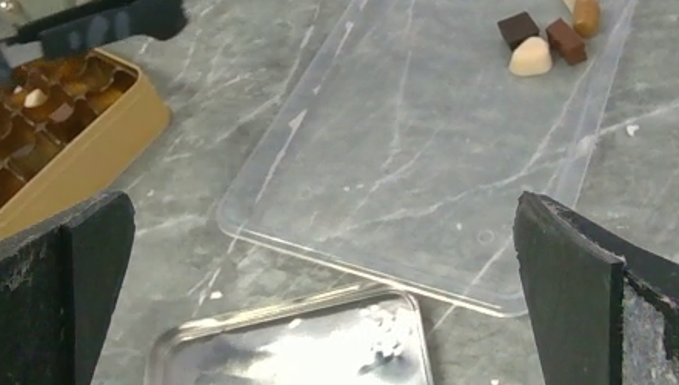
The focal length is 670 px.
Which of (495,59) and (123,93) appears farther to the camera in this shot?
(123,93)

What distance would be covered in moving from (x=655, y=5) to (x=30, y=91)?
1.838 feet

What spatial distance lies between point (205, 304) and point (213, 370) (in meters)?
0.051

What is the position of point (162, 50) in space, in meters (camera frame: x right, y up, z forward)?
(-0.184, 0.149, 0.685)

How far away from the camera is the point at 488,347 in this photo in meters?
0.407

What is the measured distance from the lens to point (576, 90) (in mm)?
498

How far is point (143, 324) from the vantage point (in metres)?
0.489

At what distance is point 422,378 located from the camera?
1.336 ft

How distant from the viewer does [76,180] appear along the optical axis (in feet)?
1.831

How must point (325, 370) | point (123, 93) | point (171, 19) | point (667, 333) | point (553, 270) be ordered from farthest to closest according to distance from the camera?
1. point (123, 93)
2. point (171, 19)
3. point (325, 370)
4. point (553, 270)
5. point (667, 333)

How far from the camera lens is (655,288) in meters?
0.088

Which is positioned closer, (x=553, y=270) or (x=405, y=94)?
(x=553, y=270)

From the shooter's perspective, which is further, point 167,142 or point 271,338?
point 167,142

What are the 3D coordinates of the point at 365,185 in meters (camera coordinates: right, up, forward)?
(0.020, 0.006, 0.504)

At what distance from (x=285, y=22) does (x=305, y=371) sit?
0.358 meters

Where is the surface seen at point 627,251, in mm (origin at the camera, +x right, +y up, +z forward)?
(45, -9, 104)

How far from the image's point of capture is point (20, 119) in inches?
23.46

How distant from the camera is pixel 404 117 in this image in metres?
0.532

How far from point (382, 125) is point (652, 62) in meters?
0.211

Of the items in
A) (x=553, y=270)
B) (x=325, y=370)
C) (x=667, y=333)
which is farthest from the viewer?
(x=325, y=370)

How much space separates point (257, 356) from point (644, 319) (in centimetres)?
38.4

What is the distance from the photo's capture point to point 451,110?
0.523m

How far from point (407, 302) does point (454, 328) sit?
1.40 inches
